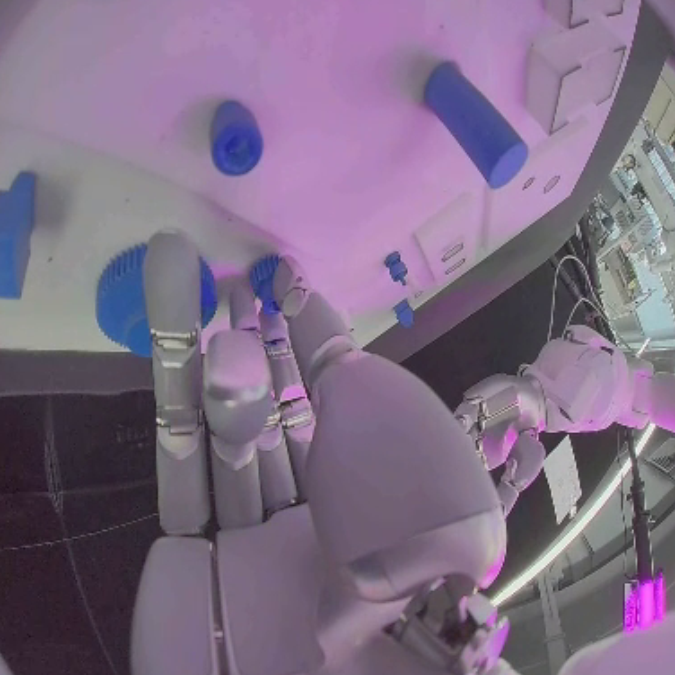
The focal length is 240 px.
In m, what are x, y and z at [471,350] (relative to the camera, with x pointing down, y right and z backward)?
(0.032, 0.449, -0.741)

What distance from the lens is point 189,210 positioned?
82 millimetres

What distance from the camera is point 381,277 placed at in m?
0.21

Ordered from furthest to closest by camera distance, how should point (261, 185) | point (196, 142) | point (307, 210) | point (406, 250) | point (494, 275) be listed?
point (494, 275)
point (406, 250)
point (307, 210)
point (261, 185)
point (196, 142)

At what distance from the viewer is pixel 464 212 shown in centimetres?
16.5

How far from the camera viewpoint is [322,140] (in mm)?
80

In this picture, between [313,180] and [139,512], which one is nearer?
[313,180]

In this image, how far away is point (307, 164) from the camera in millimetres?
87

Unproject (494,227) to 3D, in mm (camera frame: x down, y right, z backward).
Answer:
(-94, 162, -212)

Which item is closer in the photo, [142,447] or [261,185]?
[261,185]

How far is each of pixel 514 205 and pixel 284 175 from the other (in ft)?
0.72

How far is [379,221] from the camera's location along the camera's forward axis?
0.14 meters

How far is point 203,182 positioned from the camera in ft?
0.25

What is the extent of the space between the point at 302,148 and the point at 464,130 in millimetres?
56

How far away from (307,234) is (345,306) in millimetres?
108

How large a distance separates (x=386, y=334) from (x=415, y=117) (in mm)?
321

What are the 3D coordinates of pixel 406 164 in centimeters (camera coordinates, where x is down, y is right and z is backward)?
(-6.8, 3.3, -10.5)

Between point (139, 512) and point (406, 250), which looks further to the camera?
point (139, 512)

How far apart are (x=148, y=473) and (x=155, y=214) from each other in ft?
2.04

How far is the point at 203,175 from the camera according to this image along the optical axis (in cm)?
7.4

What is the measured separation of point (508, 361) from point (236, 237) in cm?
85.4

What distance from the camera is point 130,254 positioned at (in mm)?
77

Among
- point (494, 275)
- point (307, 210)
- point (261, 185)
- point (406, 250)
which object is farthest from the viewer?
point (494, 275)
